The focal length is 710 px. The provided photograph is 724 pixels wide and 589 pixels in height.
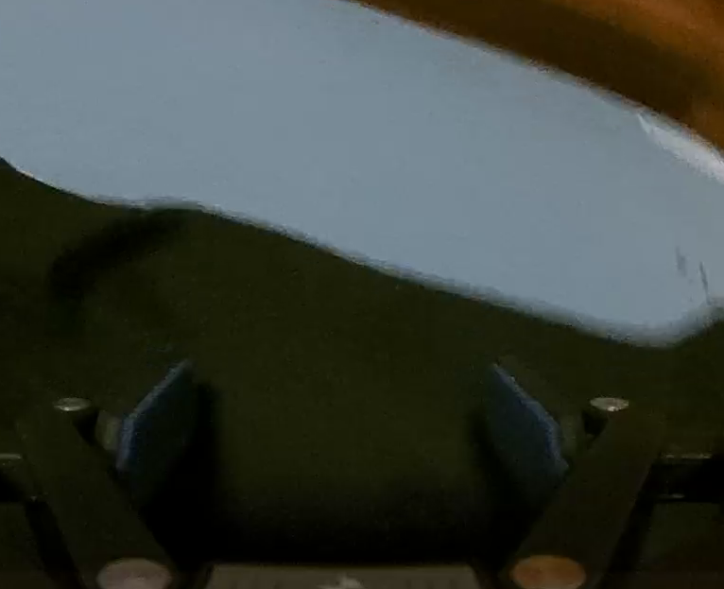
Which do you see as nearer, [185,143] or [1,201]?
[1,201]

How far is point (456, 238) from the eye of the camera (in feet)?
1.008

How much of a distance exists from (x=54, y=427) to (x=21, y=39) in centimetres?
31.0

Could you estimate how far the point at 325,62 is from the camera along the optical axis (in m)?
0.364

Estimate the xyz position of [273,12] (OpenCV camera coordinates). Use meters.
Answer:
(-0.052, -0.165, 0.383)

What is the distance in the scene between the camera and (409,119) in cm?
35.0

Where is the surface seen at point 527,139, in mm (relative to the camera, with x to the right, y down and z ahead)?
(90, -82, 361)

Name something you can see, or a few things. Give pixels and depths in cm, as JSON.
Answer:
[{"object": "blue bed sheet", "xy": [161, 59], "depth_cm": 33.9}, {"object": "black garment", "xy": [350, 323], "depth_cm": 19.0}]

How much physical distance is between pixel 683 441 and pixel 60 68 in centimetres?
33.1

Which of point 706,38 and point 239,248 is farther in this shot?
point 706,38

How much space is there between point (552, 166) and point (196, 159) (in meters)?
0.181

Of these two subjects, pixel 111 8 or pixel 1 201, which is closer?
pixel 1 201

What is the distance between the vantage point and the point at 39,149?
0.934 ft

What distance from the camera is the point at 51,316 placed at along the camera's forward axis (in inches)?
7.02

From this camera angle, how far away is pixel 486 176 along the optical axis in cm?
33.7

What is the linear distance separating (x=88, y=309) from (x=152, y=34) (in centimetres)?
22.6

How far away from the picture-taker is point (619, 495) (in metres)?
0.081

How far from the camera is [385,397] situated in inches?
7.07
